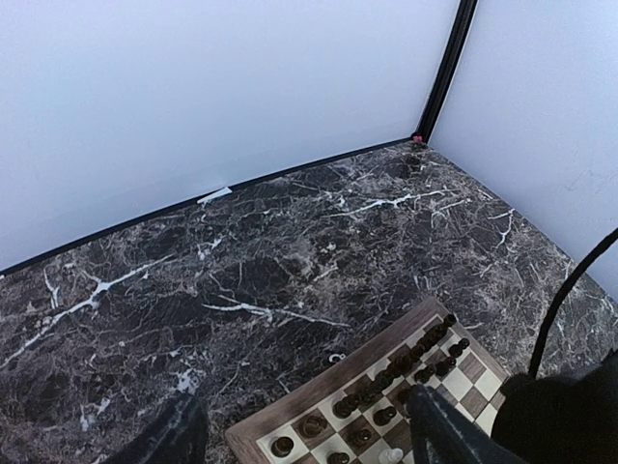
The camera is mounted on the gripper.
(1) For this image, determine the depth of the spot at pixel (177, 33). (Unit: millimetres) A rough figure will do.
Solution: 336
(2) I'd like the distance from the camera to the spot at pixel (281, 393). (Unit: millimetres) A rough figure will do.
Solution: 305
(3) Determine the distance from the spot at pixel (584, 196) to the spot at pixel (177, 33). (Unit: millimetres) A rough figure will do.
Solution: 818
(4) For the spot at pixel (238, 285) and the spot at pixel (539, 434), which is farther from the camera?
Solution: spot at pixel (238, 285)
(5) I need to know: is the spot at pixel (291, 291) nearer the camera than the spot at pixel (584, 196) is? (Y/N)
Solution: Y
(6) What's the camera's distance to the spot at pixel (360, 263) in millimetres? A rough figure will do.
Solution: 449
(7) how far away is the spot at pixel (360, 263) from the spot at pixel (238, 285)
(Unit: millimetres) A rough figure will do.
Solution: 168
